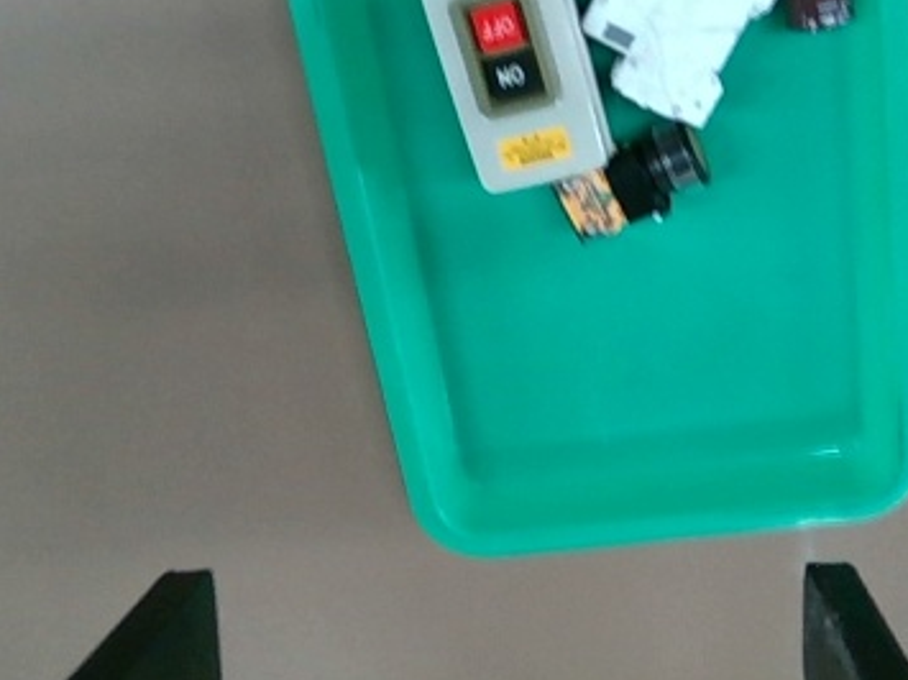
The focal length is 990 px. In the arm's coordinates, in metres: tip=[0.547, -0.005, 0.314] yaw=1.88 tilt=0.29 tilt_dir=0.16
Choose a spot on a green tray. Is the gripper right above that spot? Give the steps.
Green tray: at (704, 371)
Going straight down, the gripper lands at: (581, 120)
Offset right in the image ≈ 0.059 m
Offset up in the image ≈ -0.150 m
Image right, in the arm's axes = (cos(yaw), sin(yaw)) = (cos(1.88), sin(1.88)) = (-0.304, 0.953)
Image up, in the arm's axes = (-sin(yaw), cos(yaw)) = (-0.953, -0.304)
Move = offset right × image right + offset up × image up = 0.059 × (-0.304, 0.953) + (-0.150) × (-0.953, -0.304) = (0.125, 0.102) m
Target = tip + move = (0.547, -0.005) + (0.125, 0.102) = (0.672, 0.097) m
Length of the move = √(0.125² + 0.102²) = 0.161 m
Lined up (within 0.02 m)? 0.161 ≥ 0.02, so no
